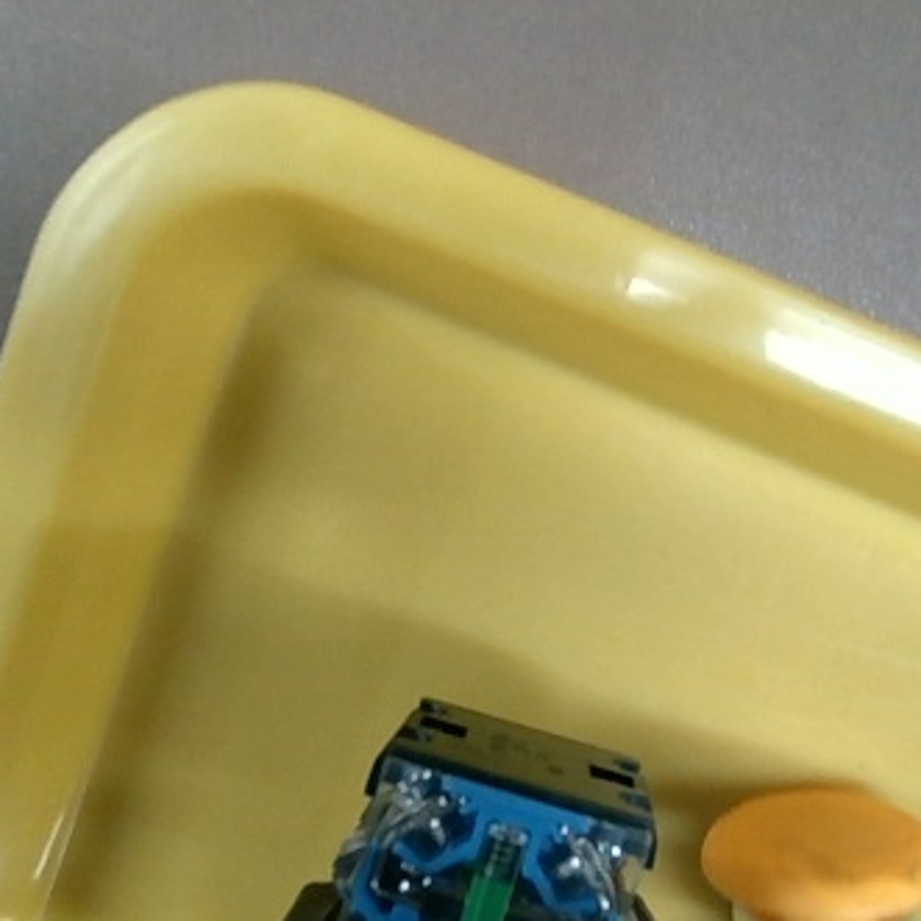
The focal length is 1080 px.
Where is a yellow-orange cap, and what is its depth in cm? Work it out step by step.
Pixel: (825, 863)
Edges: (726, 814), (913, 908)
Apparent size = sqrt((913 - 726)**2 + (908 - 814)**2) = 209 px
True size ~ 3.2 cm
Depth = focal length * true size / apparent size = 1080 * 3.2 / 209 = 16.5 cm
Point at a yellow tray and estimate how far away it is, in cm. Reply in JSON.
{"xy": [365, 421], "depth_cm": 18.4}
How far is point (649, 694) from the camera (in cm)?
19.1
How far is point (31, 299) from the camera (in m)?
0.154
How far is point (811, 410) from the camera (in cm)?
15.6
